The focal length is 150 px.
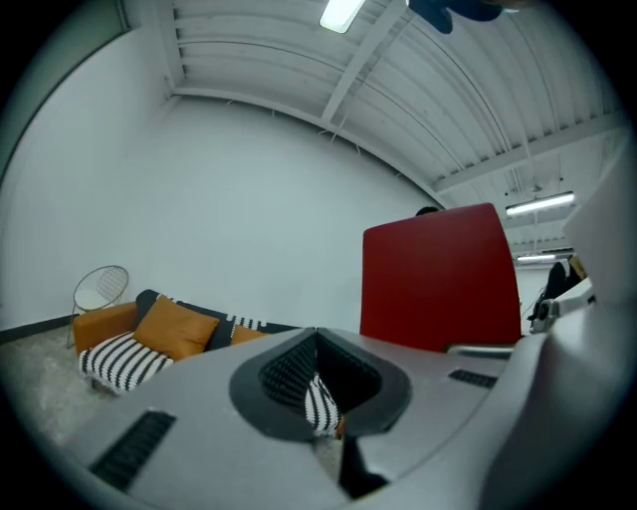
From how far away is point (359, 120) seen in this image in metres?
1.296

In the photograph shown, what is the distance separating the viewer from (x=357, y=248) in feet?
4.814

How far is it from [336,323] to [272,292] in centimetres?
65.5

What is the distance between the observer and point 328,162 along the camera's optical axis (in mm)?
1453

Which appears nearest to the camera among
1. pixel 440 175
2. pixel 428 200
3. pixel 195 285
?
pixel 195 285

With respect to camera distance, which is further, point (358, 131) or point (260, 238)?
point (358, 131)

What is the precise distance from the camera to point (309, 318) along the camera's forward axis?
1239mm

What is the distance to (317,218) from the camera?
1.350 m

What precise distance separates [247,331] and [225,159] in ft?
4.751

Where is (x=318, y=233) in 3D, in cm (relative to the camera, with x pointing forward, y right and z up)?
(134.3, 1.0, 19.9)

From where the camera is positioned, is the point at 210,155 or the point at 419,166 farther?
the point at 419,166

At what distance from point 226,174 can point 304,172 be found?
714 mm

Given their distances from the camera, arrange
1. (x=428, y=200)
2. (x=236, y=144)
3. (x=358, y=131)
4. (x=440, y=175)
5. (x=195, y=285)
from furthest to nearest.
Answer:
(x=428, y=200), (x=440, y=175), (x=358, y=131), (x=236, y=144), (x=195, y=285)

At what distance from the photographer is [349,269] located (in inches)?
55.65

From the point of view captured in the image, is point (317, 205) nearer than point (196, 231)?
No

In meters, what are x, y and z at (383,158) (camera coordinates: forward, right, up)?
(1.562, 0.800, 1.180)

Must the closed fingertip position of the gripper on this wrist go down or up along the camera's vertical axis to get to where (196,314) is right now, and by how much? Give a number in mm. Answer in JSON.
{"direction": "down", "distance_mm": 337}

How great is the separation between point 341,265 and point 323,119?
1518 mm

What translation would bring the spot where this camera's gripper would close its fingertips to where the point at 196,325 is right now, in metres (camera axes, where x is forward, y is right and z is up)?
(0.641, -0.777, -0.389)

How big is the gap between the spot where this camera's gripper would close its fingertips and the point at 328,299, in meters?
1.255

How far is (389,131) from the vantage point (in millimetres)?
1338

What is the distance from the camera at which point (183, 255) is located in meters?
0.946

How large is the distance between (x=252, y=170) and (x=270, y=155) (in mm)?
242

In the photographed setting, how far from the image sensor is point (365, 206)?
1.555 m

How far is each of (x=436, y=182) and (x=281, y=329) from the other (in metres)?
2.772

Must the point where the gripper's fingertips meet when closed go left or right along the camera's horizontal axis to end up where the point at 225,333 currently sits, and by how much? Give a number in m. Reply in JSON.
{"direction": "left", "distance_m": 0.682}

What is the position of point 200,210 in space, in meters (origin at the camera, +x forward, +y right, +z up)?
(1.015, -0.953, 0.366)
